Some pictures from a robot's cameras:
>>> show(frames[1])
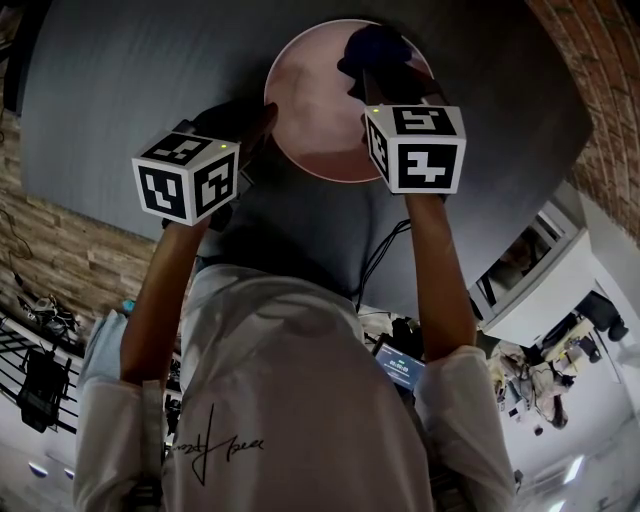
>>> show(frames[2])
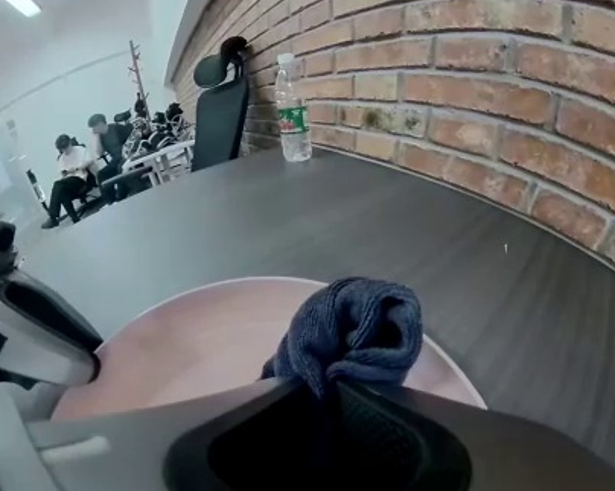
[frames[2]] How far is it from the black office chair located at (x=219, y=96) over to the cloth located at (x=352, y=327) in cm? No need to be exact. ~98 centimeters
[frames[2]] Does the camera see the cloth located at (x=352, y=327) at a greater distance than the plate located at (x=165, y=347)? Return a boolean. false
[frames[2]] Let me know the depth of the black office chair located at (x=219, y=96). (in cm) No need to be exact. ~78 centimeters
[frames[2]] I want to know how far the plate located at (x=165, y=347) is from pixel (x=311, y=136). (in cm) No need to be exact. ~63 centimeters
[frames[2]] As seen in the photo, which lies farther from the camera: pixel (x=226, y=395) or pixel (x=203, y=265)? pixel (x=203, y=265)
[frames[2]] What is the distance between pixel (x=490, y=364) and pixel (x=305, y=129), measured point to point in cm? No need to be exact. ~52 centimeters
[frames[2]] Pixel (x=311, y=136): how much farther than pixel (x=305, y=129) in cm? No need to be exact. ~14 centimeters
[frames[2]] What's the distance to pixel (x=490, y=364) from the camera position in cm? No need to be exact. ~12 centimeters
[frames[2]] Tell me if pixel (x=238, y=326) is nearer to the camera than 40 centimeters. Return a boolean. true
